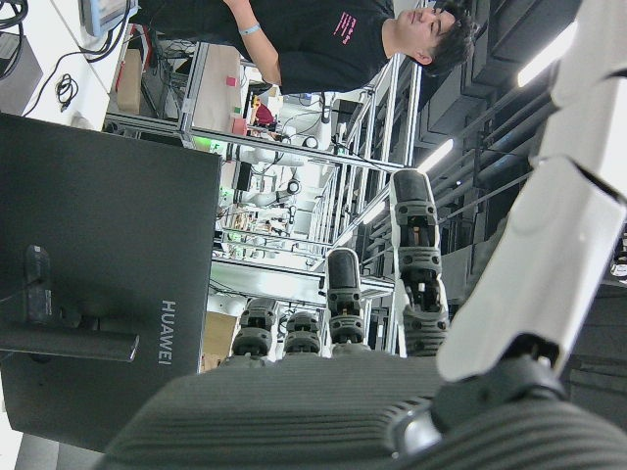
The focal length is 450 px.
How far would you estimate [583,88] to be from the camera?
0.256ft

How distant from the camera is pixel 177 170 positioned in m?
0.595

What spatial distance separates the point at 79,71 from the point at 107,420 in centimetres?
77.5

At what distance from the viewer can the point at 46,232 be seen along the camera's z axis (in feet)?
2.082

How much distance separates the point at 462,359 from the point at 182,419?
0.048 m

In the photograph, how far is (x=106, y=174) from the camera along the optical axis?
604 mm

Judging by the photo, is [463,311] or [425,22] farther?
[425,22]

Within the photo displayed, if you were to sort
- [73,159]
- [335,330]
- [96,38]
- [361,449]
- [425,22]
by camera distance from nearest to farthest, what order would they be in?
[361,449] < [335,330] < [73,159] < [96,38] < [425,22]

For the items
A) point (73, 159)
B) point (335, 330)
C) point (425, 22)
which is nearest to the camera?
point (335, 330)

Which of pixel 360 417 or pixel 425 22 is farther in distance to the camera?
pixel 425 22

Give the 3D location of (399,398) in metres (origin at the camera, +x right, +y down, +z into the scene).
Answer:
(0.015, 0.029, 0.082)

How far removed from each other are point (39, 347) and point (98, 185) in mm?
223

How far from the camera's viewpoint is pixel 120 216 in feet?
2.029

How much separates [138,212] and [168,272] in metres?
0.092

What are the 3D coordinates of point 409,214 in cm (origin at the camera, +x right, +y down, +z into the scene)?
(4.0, -1.0, 19.2)

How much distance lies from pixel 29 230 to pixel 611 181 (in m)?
0.721

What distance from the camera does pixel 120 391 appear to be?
703mm

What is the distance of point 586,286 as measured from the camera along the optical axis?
0.071m

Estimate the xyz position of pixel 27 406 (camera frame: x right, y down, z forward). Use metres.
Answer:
(-0.468, 0.275, 0.737)

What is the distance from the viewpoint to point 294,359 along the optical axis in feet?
0.316

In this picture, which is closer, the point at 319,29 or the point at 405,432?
the point at 405,432

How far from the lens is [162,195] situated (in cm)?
60.5

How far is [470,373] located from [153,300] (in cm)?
63.3
